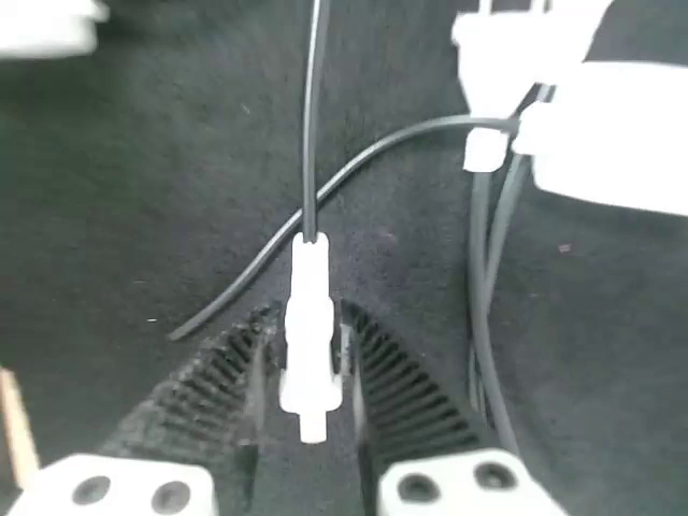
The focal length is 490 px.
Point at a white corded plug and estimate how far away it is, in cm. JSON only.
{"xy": [309, 386], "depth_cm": 11.6}
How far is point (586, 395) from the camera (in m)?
0.168
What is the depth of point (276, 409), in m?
0.177
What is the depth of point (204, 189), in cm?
14.8
